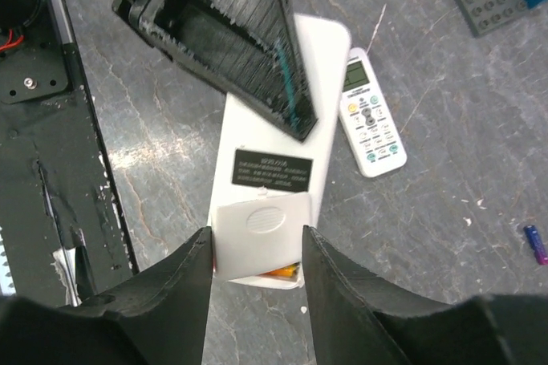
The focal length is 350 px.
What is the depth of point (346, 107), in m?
0.352
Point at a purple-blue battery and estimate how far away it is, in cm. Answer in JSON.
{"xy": [530, 229], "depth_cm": 37.6}
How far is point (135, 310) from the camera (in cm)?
6.2
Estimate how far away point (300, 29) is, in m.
0.158
